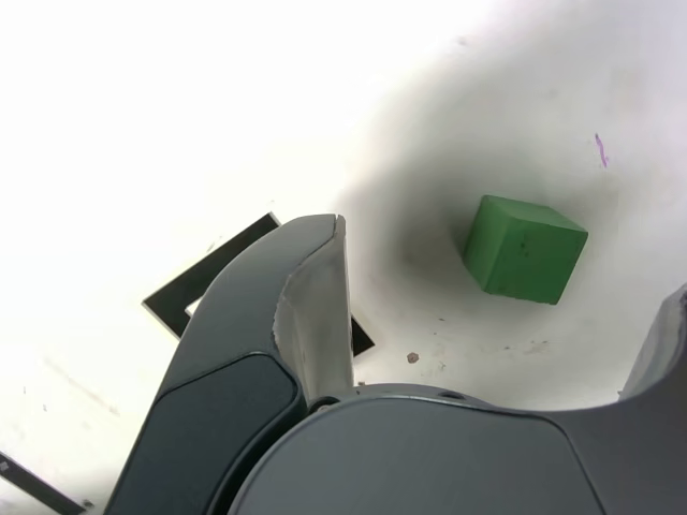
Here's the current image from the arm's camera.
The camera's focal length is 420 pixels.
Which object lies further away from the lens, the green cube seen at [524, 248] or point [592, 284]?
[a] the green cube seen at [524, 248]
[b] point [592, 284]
b
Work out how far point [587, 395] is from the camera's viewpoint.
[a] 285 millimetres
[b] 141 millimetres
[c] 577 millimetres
a
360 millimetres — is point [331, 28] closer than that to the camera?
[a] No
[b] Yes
b
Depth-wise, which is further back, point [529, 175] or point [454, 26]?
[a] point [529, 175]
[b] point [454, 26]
a
